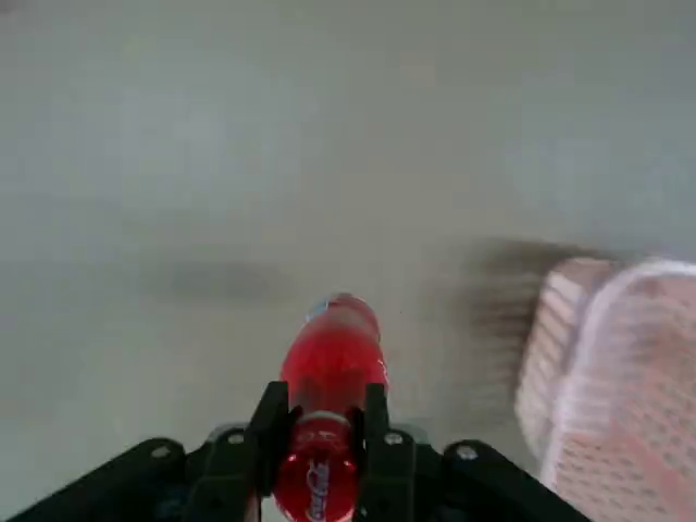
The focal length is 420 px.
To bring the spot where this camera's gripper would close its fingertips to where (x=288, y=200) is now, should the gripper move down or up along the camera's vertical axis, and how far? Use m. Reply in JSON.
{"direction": "up", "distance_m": 0.136}

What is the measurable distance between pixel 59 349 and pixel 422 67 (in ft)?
2.109

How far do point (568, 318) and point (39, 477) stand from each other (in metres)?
0.809

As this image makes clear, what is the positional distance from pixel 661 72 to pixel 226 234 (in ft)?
1.818

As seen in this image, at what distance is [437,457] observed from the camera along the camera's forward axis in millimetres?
106

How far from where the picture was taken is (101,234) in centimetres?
58.1

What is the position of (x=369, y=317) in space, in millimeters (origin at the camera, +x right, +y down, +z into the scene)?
(12, 31, 259)

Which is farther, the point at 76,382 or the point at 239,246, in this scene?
the point at 76,382

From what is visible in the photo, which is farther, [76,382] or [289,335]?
[76,382]

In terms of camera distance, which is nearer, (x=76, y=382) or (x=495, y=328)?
(x=495, y=328)

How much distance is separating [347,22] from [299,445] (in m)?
0.512

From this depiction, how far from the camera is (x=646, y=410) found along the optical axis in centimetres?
54.5

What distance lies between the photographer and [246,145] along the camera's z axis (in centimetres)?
53.8

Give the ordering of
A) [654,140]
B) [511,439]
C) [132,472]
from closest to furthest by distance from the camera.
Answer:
[132,472] < [654,140] < [511,439]

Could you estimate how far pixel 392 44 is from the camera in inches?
19.59

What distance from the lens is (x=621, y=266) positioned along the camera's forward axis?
1.263 ft

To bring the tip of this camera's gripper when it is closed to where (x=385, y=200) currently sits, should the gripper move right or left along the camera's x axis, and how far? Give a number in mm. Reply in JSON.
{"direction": "right", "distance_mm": 53}

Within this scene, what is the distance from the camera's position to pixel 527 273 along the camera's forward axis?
1.746ft

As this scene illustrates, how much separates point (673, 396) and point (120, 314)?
734 mm

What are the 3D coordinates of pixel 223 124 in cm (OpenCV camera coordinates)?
(-16.1, -18.2, 53.6)

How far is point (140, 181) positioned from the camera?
1.841 feet

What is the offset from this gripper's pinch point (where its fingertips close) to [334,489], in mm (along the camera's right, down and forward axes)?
(4, 8, -45)

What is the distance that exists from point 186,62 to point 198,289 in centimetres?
29.4

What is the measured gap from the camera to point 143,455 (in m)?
0.102

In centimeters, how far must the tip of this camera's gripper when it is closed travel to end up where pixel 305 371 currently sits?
1.5

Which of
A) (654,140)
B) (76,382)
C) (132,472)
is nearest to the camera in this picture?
(132,472)

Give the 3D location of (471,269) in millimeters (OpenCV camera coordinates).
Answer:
(155, 3, 538)
